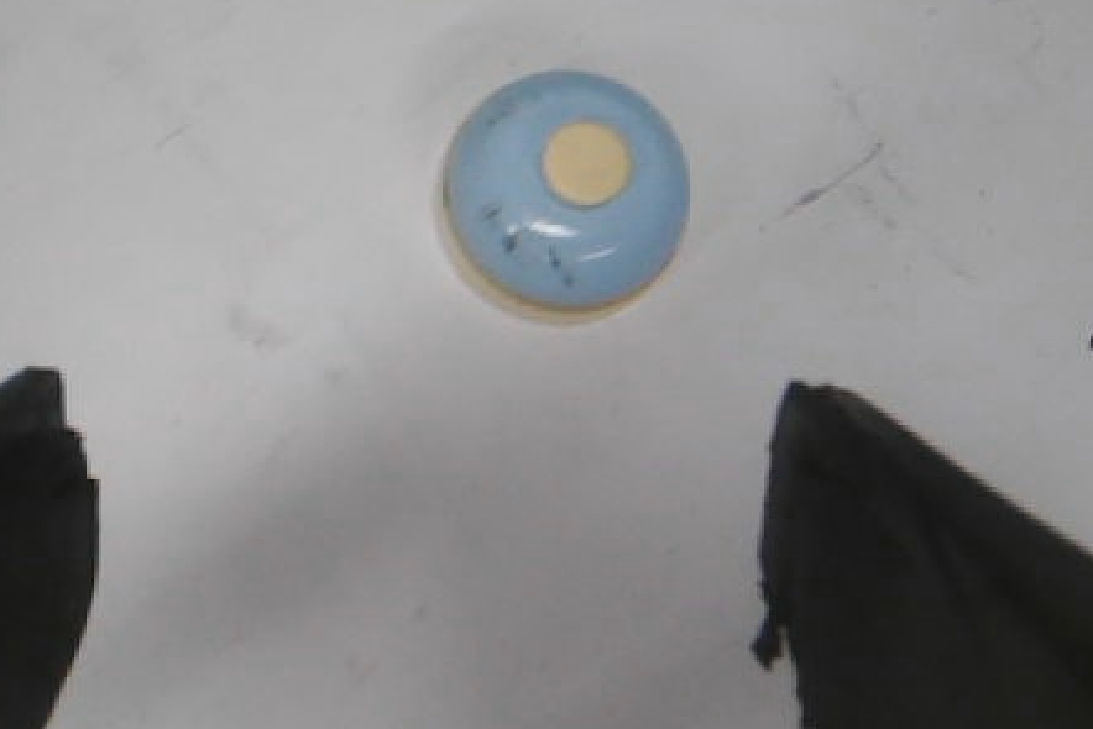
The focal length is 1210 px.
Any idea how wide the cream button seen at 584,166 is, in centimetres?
2.0 centimetres wide.

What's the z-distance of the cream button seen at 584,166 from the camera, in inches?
The cream button seen at 584,166 sits about 10.6 inches away.

